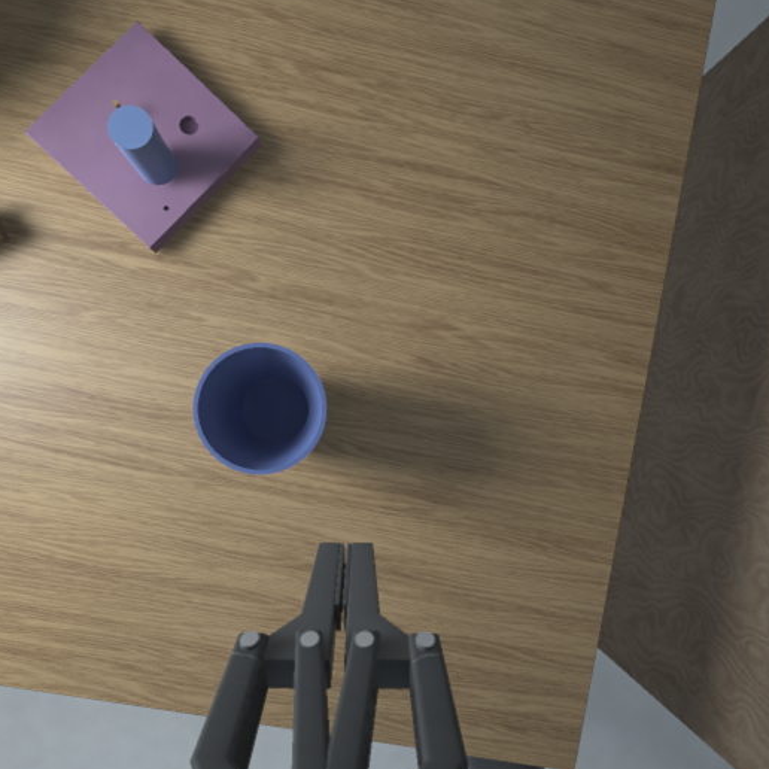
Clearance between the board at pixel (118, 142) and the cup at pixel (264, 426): 5 in
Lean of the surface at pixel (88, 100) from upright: 90°
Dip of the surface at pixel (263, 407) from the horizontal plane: 0°
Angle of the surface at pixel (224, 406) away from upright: 9°
